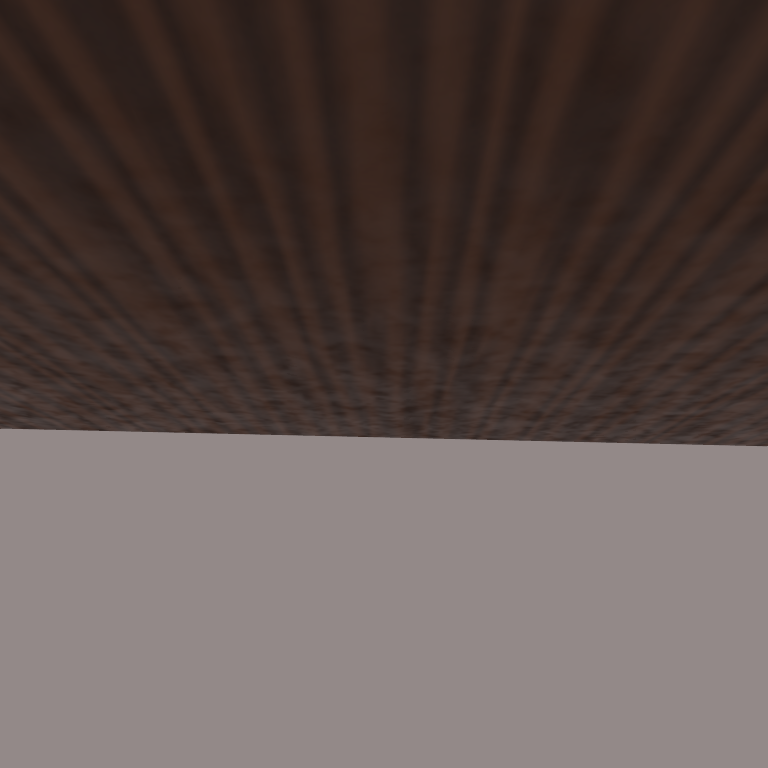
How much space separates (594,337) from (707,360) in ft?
0.57

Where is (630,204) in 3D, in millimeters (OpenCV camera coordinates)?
(188, -137, 499)

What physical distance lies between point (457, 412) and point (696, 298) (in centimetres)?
47.3

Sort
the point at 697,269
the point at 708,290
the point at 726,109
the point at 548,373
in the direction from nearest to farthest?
the point at 726,109, the point at 697,269, the point at 708,290, the point at 548,373

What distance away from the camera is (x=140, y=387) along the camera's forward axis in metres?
0.97

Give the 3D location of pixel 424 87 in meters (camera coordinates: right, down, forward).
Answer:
(0.024, -0.177, 0.389)

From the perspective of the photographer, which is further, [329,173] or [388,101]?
[329,173]

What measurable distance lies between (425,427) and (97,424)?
59.3 centimetres

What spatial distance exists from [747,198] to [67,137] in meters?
0.49

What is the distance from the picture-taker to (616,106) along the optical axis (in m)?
0.40

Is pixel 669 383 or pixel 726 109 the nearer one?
pixel 726 109

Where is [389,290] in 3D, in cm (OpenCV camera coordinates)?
(0.5, -9.2, 64.6)

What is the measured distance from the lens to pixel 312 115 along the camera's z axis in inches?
16.29

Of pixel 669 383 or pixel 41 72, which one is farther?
pixel 669 383

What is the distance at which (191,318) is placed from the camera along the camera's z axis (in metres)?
0.72

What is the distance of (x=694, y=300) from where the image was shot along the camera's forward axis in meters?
0.65

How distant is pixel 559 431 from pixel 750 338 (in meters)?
0.46

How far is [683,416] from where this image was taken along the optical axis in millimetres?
1058

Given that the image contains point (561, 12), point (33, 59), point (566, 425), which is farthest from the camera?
point (566, 425)

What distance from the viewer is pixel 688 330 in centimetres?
72.6

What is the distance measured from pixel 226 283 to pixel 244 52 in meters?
0.30

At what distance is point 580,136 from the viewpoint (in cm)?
42.7

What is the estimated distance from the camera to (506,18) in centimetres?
34.2
